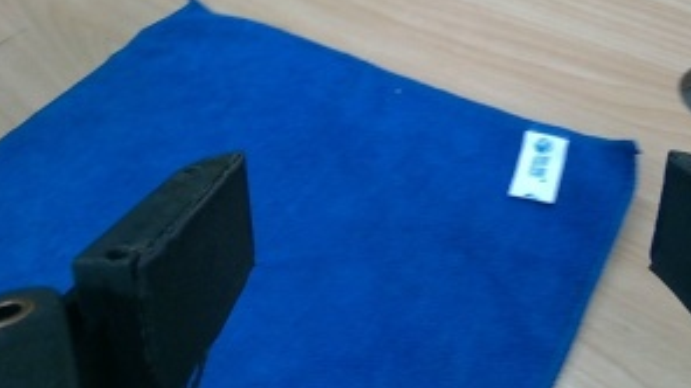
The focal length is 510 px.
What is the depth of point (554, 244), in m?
0.217
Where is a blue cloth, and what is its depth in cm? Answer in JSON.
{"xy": [405, 316], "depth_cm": 20.3}
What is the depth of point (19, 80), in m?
0.309
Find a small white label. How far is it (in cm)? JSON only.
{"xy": [540, 167], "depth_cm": 24.0}
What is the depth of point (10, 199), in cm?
25.3
